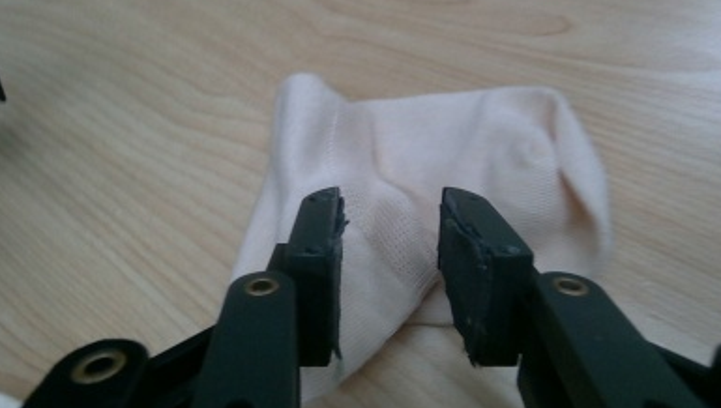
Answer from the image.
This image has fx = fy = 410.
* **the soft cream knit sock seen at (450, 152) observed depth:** 110 mm
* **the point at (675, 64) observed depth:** 139 mm
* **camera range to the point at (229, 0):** 208 mm
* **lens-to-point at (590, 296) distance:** 66 mm
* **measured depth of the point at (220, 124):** 169 mm
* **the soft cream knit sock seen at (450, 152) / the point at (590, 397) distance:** 72 mm
